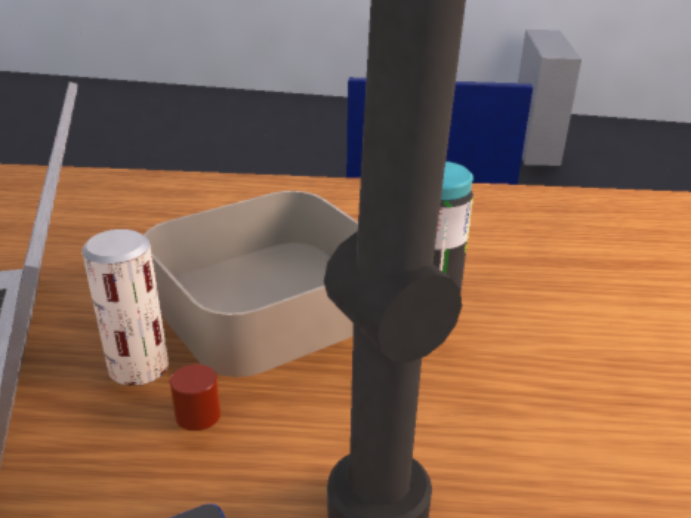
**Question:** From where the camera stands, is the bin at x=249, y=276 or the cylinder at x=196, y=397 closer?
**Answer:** the cylinder

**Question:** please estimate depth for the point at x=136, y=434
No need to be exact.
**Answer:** 23 in

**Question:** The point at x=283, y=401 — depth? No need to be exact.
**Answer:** 25 in

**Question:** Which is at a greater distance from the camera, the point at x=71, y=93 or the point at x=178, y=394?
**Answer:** the point at x=71, y=93

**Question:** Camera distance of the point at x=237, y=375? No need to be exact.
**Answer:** 26 in

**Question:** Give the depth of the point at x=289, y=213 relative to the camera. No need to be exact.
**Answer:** 33 in

